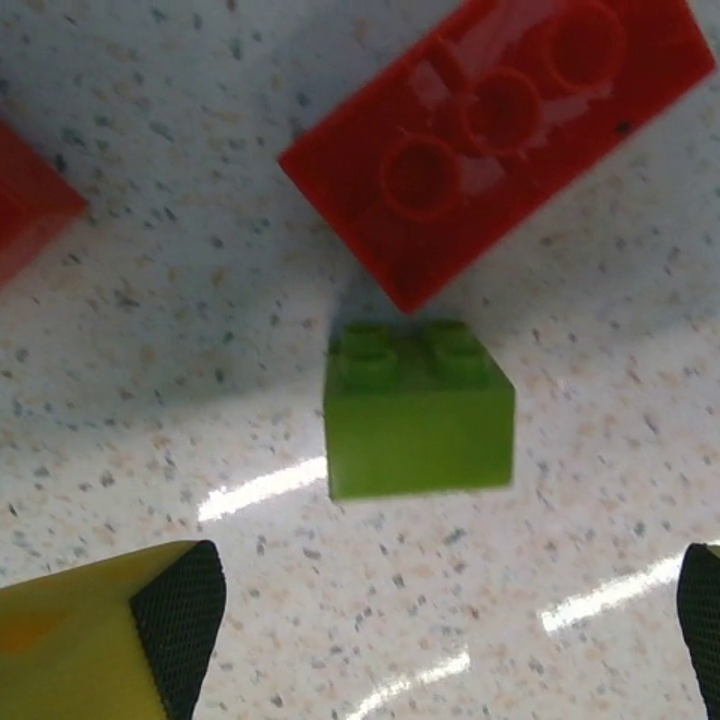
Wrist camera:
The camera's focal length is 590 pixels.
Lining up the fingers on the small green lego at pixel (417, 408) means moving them 0.2 in left and 0.9 in up.
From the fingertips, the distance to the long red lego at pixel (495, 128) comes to 2.8 in.
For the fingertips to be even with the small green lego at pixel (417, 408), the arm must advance 0.5 in.
